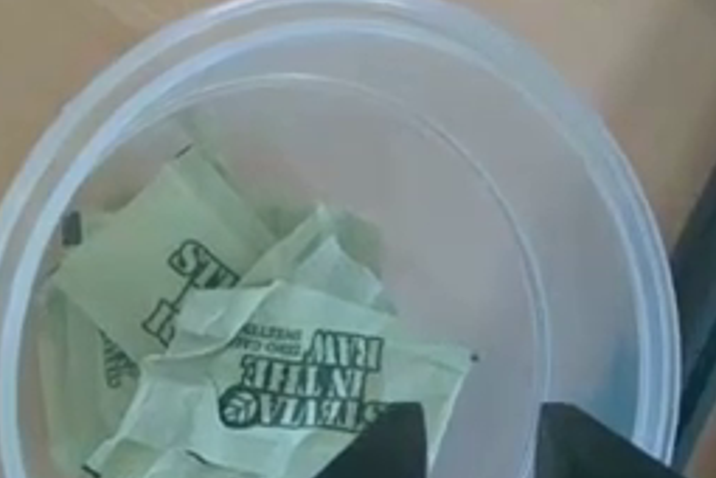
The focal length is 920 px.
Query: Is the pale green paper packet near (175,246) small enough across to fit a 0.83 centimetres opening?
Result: No.
